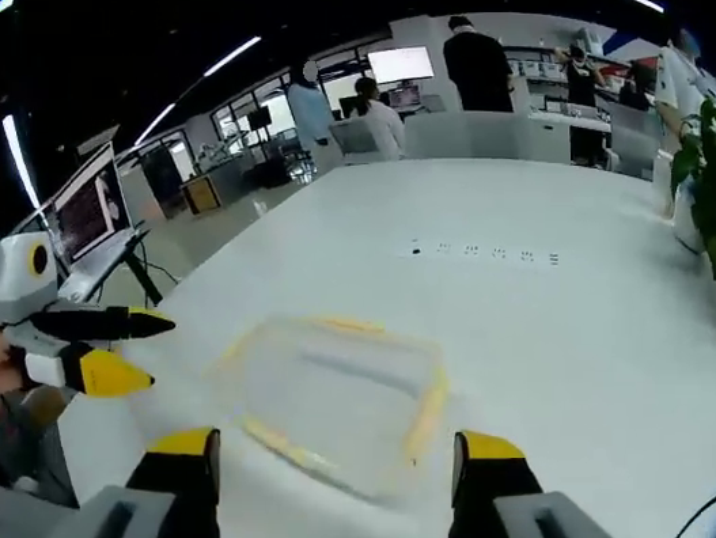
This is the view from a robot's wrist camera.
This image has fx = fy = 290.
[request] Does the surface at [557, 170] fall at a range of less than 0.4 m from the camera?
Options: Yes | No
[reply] No
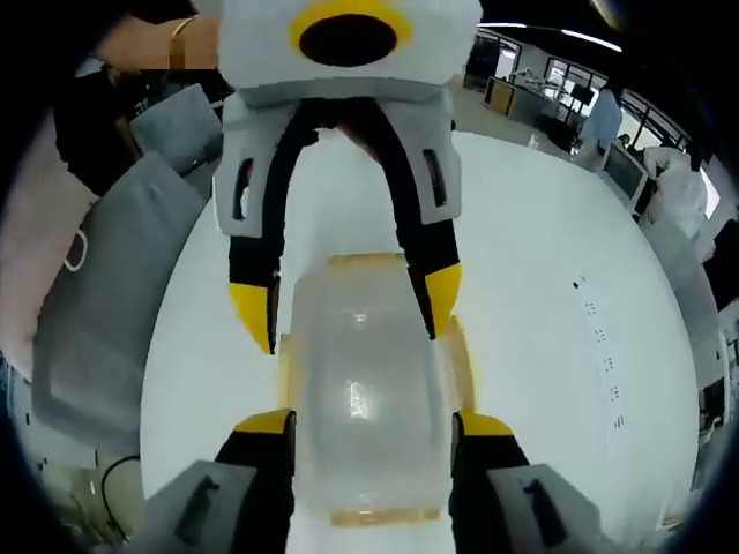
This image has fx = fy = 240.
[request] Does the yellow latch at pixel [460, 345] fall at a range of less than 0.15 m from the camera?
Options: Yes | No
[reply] No
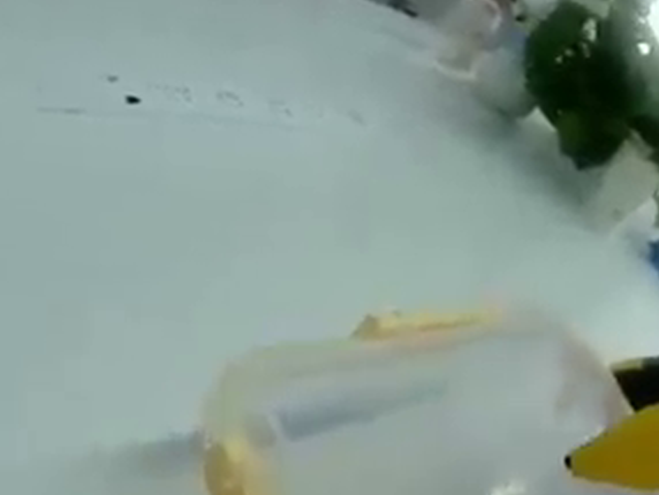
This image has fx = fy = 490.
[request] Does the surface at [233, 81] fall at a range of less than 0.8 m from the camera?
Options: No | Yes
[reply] Yes
